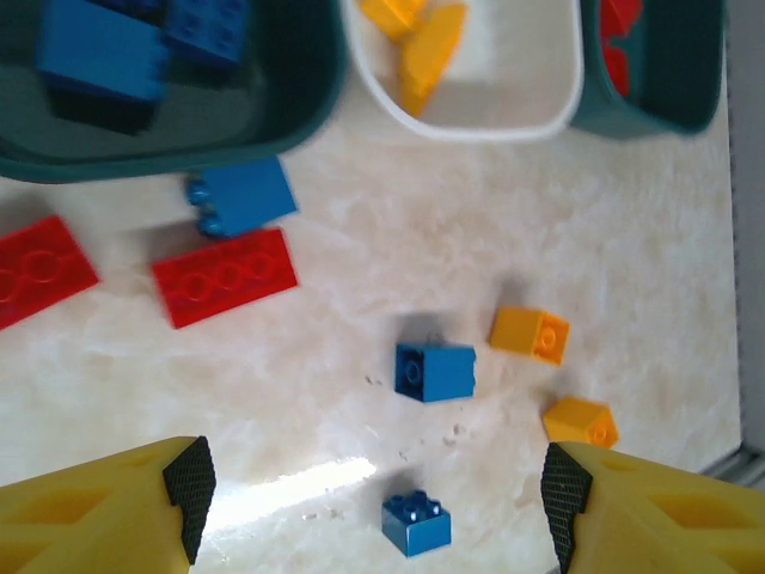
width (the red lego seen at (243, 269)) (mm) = 31
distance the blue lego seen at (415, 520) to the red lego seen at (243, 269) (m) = 0.18
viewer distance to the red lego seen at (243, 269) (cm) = 23
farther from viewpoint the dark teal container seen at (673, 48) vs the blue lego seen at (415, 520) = dark teal container
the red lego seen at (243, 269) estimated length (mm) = 62
